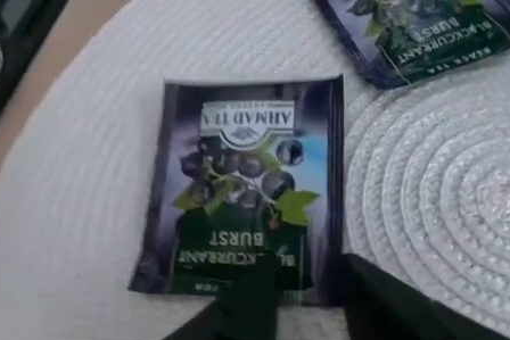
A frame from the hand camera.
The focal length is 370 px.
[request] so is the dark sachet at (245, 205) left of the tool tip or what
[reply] Yes
